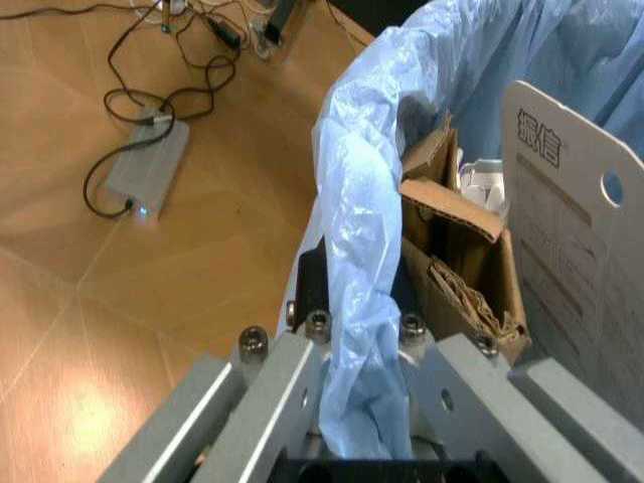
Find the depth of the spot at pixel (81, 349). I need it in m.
The spot at pixel (81, 349) sits about 0.707 m away.
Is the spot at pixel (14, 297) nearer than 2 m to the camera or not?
Yes
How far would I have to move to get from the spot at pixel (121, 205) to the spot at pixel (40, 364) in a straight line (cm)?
I'd say 32.9 cm.
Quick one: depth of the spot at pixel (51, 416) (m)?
It's roughly 0.645 m from the lens.
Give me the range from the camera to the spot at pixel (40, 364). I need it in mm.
Its depth is about 669 mm.
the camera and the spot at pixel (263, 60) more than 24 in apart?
Yes
